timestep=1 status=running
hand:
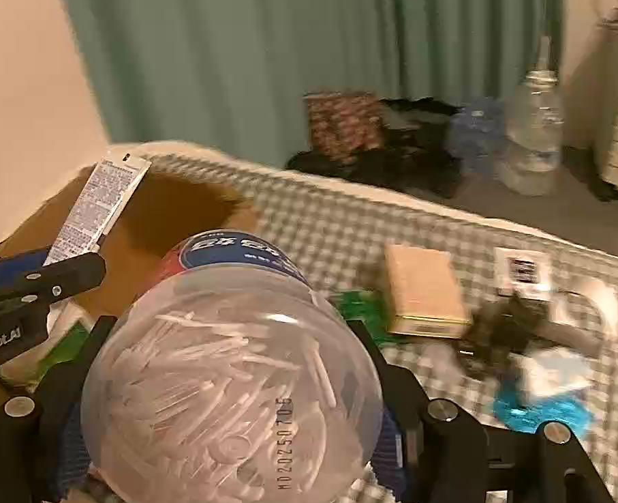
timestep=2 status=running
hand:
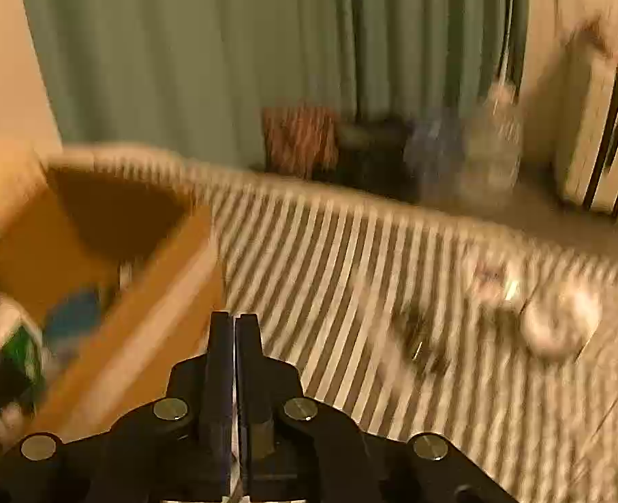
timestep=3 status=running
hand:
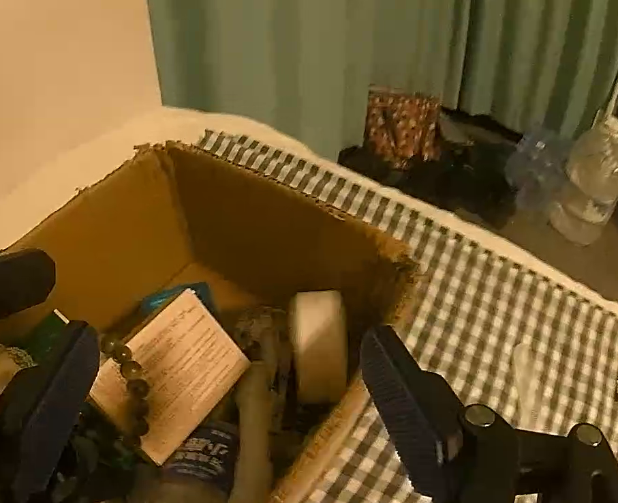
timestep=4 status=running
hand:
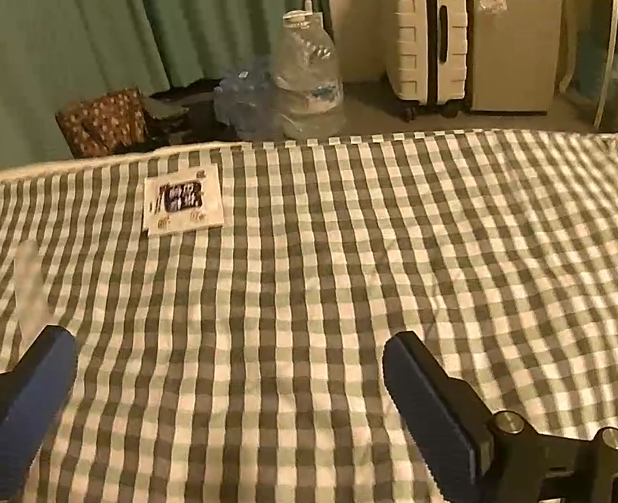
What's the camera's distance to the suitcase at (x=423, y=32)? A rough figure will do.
123 centimeters

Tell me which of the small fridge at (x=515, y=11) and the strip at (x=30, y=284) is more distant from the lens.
the small fridge

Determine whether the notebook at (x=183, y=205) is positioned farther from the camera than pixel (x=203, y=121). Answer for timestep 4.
no

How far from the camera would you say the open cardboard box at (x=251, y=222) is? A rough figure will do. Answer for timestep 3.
27 centimeters

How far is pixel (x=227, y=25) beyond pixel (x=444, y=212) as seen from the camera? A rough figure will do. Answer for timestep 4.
133 centimeters

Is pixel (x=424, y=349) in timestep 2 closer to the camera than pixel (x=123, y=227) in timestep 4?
no

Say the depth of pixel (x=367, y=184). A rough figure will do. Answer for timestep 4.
29 centimeters

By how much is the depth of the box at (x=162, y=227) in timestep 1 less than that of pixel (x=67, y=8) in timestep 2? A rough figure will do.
17 centimeters

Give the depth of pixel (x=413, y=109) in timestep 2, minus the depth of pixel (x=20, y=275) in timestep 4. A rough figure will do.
166 centimeters

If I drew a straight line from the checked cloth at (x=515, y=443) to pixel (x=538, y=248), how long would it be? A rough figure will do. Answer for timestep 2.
24 centimeters

